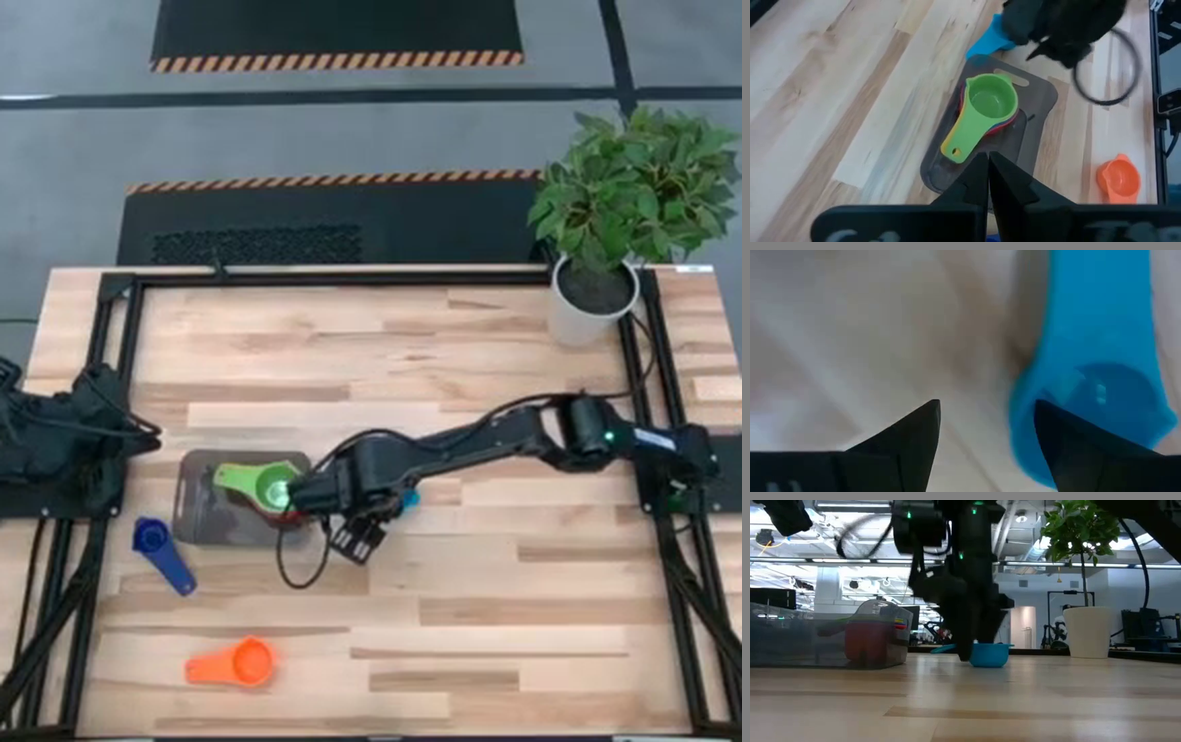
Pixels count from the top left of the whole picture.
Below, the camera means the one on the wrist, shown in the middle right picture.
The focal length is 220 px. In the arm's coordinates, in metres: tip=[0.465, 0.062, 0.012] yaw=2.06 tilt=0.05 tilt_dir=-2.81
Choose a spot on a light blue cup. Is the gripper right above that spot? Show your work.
Light blue cup: pixel (1094, 377)
Where the gripper would land: (987, 394)
Offset right in the picture ≈ 0.059 m
Offset up in the picture ≈ 0.011 m
Picture right, in the arm's axes = (cos(yaw), sin(yaw)) = (cos(2.06), sin(2.06)) = (-0.470, 0.883)
Picture up, in the arm's axes = (-sin(yaw), cos(yaw)) = (-0.883, -0.470)
Move = offset right × picture right + offset up × picture up = 0.059 × (-0.470, 0.883) + 0.011 × (-0.883, -0.470) = (-0.037, 0.047) m
Goal = tip + move = (0.465, 0.062) + (-0.037, 0.047) = (0.428, 0.109) m
Length of the move = √((-0.037)² + 0.047²) = 0.060 m
Lined up (within 0.02 m)? 0.060 ≥ 0.02, so no
